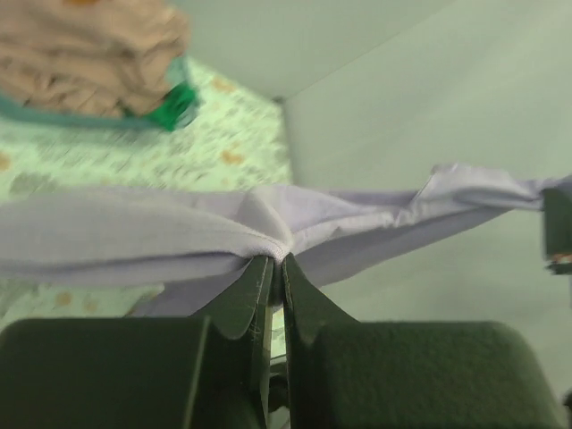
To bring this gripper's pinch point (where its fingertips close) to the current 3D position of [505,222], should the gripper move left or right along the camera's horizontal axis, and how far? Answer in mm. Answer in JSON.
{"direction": "right", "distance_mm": 452}

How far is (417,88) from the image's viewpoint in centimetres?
84.2

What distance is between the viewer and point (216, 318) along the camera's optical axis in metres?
0.077

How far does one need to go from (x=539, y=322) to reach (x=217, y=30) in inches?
35.22

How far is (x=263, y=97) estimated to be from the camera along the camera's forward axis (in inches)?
40.99

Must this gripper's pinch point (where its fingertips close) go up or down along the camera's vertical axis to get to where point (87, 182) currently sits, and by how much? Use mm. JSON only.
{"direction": "up", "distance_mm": 75}

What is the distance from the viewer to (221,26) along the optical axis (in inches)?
31.07

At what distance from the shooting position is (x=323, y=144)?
1004 millimetres

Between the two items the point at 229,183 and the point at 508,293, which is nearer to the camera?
the point at 508,293

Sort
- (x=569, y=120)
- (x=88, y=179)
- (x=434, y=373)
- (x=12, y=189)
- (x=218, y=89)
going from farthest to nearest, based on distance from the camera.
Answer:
(x=218, y=89), (x=569, y=120), (x=88, y=179), (x=12, y=189), (x=434, y=373)

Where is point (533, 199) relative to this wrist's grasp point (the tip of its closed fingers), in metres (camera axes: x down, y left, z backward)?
(-0.039, -0.302, -0.261)

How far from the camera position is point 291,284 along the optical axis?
0.103 meters

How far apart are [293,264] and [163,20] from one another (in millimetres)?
630

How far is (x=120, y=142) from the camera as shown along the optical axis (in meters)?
0.634

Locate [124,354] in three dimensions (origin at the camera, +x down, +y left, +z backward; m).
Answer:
(0.012, 0.014, -0.031)

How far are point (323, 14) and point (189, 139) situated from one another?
420mm

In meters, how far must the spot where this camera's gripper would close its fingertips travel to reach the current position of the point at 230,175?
0.704

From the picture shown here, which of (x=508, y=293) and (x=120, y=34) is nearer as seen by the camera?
(x=120, y=34)

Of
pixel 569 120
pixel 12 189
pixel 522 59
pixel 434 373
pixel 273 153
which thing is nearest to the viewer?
pixel 434 373

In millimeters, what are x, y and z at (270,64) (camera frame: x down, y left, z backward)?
(-410, 23, -937)

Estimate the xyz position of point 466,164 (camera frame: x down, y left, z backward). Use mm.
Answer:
(-117, -406, -755)

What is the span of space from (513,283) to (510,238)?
3.47 inches

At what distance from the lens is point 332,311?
0.083 metres

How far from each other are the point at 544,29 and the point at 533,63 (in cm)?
6.6

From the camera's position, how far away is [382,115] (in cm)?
89.7

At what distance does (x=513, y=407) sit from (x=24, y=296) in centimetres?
57.1

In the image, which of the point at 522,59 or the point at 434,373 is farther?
the point at 522,59
